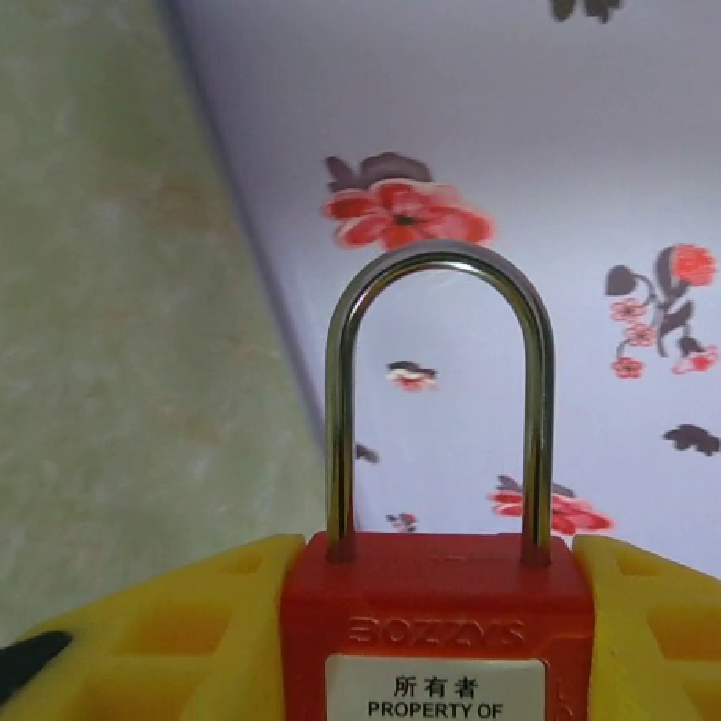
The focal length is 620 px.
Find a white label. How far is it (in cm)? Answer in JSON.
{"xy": [368, 688], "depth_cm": 7.4}
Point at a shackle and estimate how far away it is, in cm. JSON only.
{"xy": [434, 253], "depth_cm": 7.7}
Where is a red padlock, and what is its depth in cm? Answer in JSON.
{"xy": [420, 625], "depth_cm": 7.3}
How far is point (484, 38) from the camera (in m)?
0.32
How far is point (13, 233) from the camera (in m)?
0.27
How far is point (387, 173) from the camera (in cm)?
39.7
